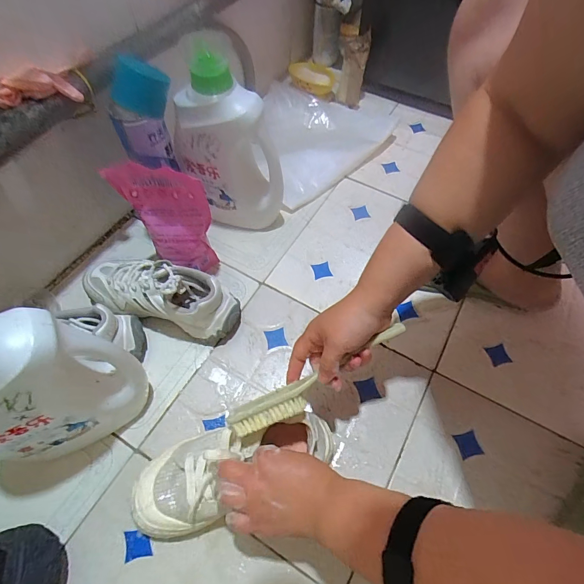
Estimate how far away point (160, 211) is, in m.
0.517
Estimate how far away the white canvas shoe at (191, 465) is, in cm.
41.7
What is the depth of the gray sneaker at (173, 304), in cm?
53.8
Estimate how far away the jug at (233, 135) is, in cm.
57.0
